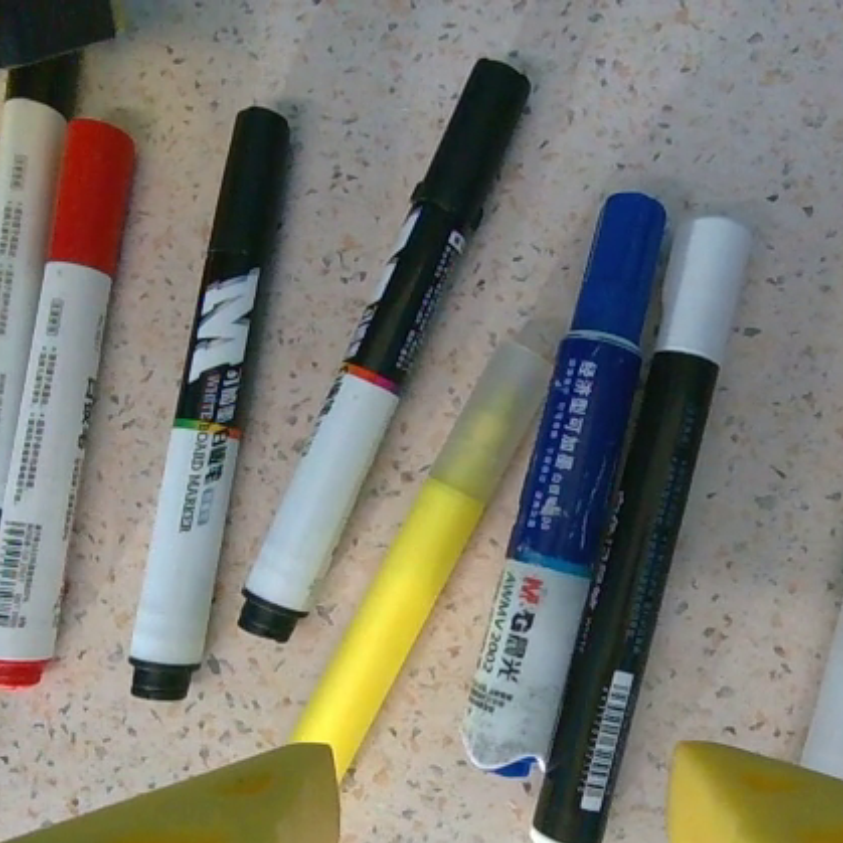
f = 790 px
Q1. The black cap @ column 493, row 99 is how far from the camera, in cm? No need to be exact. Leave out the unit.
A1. 18

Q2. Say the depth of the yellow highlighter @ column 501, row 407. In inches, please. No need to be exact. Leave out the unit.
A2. 7

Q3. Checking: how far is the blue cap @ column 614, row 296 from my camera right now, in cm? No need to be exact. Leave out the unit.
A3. 17

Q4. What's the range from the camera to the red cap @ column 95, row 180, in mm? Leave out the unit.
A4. 200

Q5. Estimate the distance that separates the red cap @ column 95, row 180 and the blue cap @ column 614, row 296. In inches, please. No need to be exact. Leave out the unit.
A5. 5

